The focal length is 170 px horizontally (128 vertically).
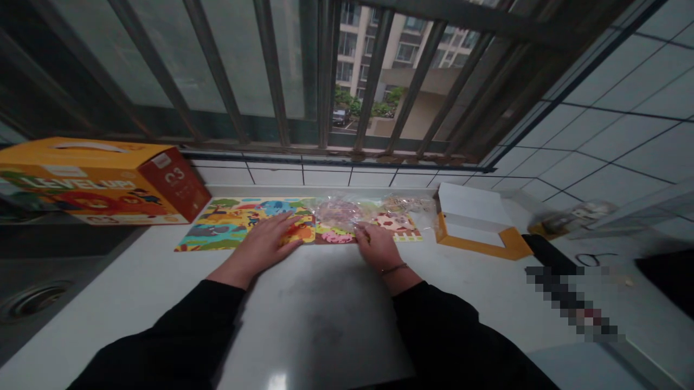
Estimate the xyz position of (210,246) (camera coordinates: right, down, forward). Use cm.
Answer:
(-33.0, 15.6, 40.5)

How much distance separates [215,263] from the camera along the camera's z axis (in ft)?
1.24

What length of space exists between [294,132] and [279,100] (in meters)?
0.18

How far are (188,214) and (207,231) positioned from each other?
0.07 metres

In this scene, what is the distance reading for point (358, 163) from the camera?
0.52 metres

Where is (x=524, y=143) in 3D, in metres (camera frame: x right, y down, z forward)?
(0.518, -0.212, 0.523)

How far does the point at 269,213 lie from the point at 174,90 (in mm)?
402

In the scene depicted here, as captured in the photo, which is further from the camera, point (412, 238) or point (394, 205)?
point (394, 205)

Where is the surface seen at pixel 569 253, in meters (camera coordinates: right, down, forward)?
(0.677, 0.240, 0.541)

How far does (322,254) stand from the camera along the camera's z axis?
41.7cm

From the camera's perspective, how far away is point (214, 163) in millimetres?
457

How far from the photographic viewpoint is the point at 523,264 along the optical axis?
444 millimetres

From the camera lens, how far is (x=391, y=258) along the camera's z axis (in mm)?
359

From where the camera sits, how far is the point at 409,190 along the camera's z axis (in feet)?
2.08

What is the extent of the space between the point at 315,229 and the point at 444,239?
357mm

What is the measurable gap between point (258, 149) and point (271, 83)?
0.19 metres

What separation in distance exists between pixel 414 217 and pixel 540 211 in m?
0.49

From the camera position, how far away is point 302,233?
0.47 metres

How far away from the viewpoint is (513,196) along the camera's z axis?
2.417 feet
